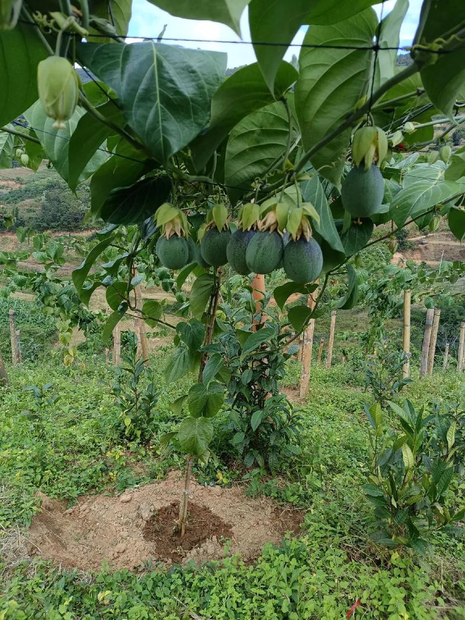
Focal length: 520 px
The length of the cluster of green fruit at (246, 242) is about 237 mm.
The length of the large green leaf at (332, 86) is about 198 mm.
In reality, the green fruit at (362, 192) is 55 mm wide.
Going straight from the cluster of green fruit at (246, 242) to the large green leaf at (332, 86) covers 244 mm.
When the cluster of green fruit at (246, 242) and the large green leaf at (332, 86) are compared by distance to the camera, the closer is the large green leaf.
